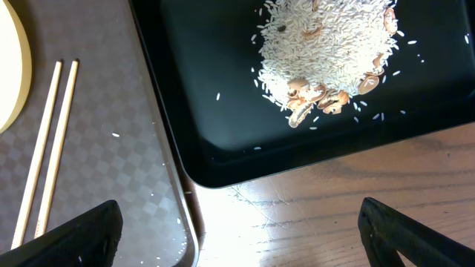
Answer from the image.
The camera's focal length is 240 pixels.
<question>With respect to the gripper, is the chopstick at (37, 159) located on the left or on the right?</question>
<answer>Left, I think.</answer>
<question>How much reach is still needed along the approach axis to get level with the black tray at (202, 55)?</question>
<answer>It's 6.3 in.</answer>
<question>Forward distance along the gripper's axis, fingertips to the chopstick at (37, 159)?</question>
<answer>Around 5.4 in to go.</answer>
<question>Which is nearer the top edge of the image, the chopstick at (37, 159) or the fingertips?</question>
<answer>The chopstick at (37, 159) is nearer the top of the image than the fingertips.</answer>
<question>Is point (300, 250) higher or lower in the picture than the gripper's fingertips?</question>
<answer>Point (300, 250) is lower in the picture.</answer>
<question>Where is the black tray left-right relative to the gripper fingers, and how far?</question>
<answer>Should be 1.2 in left.</answer>
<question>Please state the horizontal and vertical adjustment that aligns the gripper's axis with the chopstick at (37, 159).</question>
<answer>Shift 8.0 in left and 2.2 in down.</answer>
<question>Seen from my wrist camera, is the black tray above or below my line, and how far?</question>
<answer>Target offset 1.7 in up.</answer>
